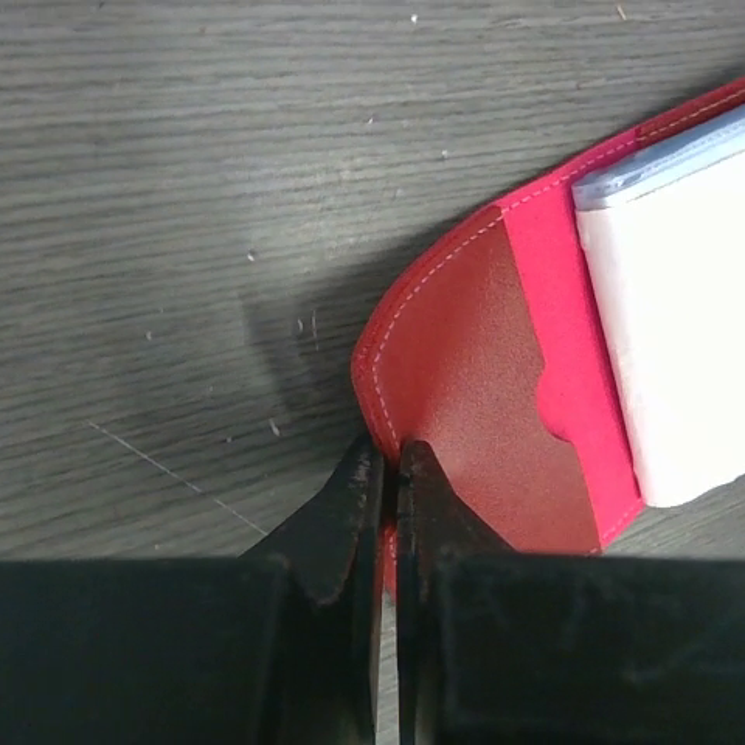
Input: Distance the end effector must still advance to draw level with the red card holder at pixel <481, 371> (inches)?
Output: 0.7 in
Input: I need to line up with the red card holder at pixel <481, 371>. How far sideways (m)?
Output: 0.022 m right
